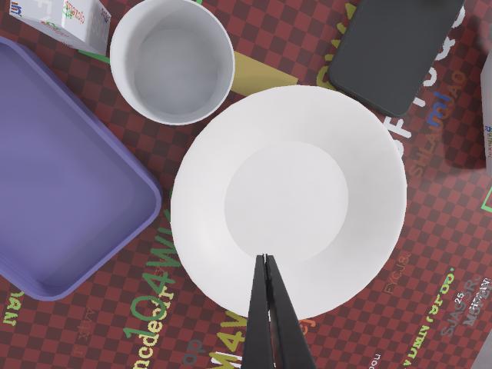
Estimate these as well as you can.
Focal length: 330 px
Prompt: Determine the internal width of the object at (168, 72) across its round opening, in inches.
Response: 2.3 inches.

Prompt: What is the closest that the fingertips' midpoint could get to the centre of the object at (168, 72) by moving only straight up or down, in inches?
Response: 3.8 inches.

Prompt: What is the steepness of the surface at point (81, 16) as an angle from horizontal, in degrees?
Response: 90°.

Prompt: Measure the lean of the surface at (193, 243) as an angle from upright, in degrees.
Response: 61°.

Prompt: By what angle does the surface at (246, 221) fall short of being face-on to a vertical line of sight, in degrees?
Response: 0°.

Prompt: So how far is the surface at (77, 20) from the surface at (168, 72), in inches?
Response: 2.7 inches.

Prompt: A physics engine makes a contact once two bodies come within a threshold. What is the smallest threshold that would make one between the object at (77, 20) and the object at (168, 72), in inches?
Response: 0.5 inches.

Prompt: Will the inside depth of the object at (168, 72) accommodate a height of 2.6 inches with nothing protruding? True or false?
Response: False.

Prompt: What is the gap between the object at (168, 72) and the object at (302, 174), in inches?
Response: 0.3 inches.

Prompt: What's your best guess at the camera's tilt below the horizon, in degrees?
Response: 74°.

